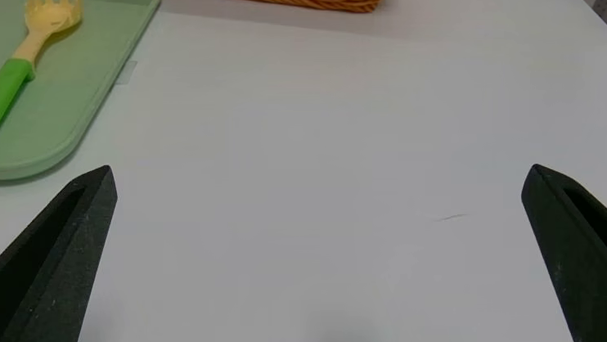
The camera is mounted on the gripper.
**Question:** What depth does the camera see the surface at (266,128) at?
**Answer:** 0.314 m

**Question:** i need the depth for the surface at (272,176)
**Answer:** 0.281 m

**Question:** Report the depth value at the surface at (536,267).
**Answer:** 0.256 m

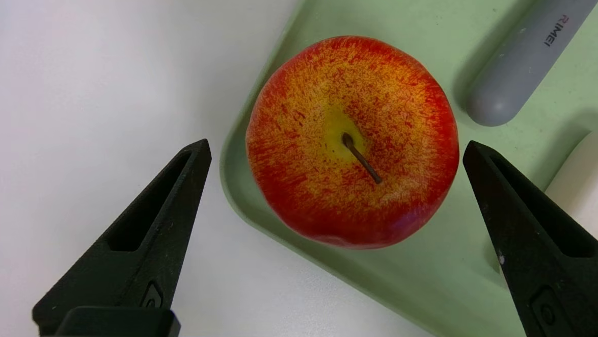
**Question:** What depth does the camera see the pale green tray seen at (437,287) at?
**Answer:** 0.173 m

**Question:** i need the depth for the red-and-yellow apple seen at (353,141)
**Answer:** 0.112 m

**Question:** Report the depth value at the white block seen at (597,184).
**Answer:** 0.133 m

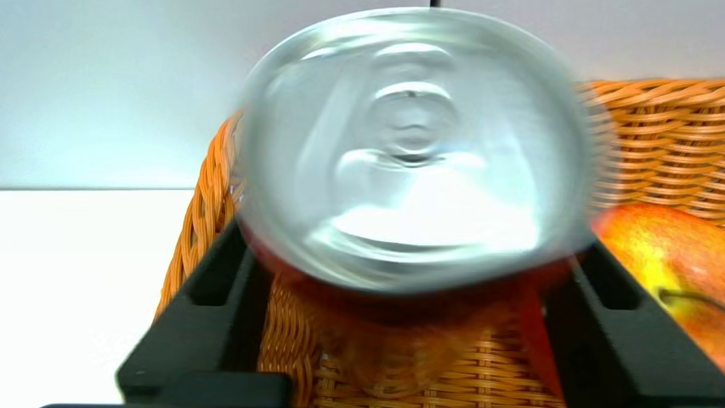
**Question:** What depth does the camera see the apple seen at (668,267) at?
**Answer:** 0.125 m

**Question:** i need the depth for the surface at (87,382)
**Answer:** 0.209 m

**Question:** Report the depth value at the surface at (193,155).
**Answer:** 0.227 m

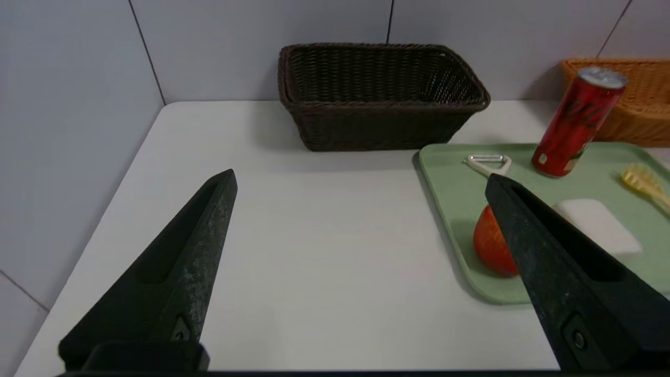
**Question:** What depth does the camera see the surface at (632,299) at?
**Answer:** 0.072 m

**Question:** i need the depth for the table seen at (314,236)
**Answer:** 0.406 m

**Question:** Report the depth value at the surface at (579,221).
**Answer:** 0.395 m

